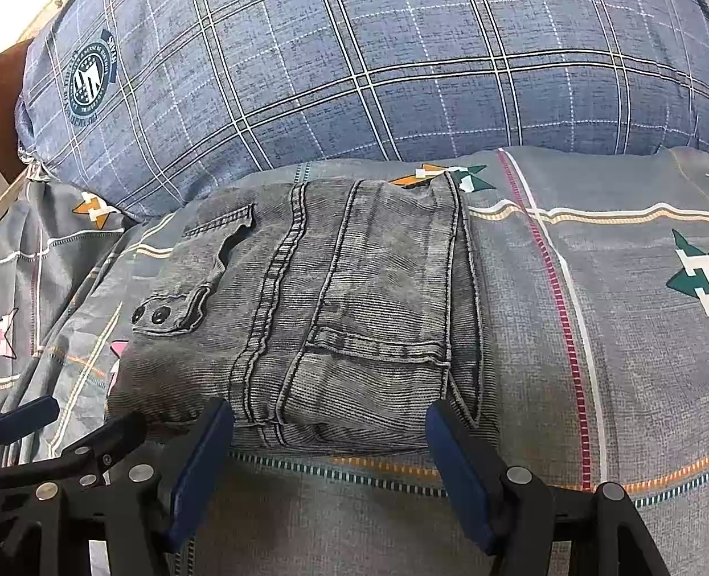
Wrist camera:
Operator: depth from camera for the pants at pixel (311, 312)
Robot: 183 millimeters
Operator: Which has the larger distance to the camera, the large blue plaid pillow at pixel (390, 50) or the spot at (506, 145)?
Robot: the spot at (506, 145)
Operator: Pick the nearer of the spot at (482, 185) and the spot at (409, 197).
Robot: the spot at (409, 197)
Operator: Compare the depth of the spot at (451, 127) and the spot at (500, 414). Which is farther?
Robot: the spot at (451, 127)
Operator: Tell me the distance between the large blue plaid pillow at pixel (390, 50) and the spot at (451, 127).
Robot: 116 millimeters
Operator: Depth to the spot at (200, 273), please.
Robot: 235 millimeters
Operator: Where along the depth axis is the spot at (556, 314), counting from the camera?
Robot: 192 millimeters
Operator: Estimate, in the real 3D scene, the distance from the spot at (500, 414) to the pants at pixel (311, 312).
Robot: 116 millimeters
